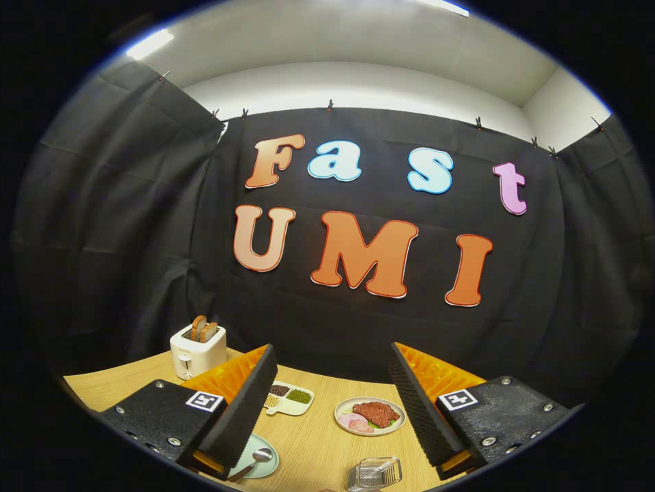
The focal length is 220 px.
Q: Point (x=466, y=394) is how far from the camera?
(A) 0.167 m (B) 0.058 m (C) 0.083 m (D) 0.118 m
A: (B)
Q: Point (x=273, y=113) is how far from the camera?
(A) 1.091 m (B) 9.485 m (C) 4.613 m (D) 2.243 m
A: (A)
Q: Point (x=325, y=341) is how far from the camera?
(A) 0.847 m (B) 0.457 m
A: (A)
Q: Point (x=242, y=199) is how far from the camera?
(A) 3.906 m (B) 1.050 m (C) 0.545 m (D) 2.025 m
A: (B)
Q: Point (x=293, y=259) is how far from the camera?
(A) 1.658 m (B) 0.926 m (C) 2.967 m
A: (B)
